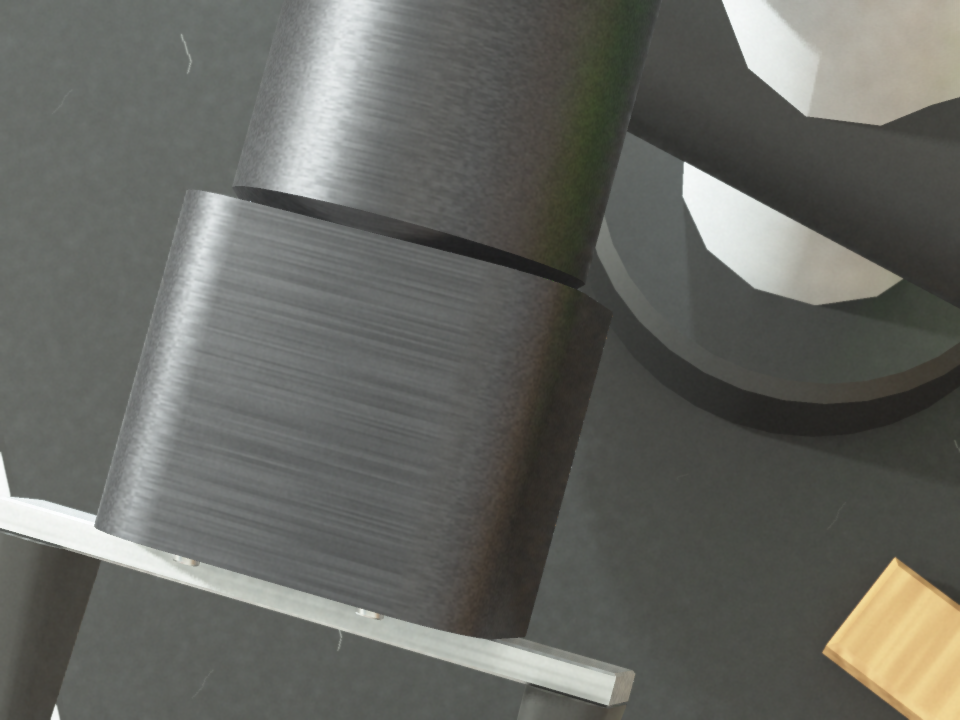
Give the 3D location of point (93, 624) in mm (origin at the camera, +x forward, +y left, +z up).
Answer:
(674, 100, -69)

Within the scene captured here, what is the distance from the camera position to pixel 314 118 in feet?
1.45

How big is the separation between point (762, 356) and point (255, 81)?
0.553 ft

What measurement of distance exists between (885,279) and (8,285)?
0.24m

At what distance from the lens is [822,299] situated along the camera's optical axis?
26.13 inches

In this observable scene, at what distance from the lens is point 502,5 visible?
0.43 m

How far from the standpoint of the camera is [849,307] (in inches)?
26.25

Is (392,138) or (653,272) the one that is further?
(653,272)

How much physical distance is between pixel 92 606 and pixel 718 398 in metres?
0.17

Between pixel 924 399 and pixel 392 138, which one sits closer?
pixel 392 138

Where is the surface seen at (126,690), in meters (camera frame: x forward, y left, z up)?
(0.668, 0.091, -0.085)

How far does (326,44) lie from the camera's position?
17.41 inches

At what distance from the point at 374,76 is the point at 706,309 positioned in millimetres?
245

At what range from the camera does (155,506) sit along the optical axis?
0.44 meters

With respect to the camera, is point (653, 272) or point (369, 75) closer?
point (369, 75)

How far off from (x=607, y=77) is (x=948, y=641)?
0.26 metres

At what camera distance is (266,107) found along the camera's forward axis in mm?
452

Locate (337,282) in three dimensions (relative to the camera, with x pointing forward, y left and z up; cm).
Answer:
(43.7, 2.4, 1.3)

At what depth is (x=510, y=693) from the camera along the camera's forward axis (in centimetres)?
66.8

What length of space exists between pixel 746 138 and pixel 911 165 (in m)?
0.04

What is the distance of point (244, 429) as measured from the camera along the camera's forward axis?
0.44m
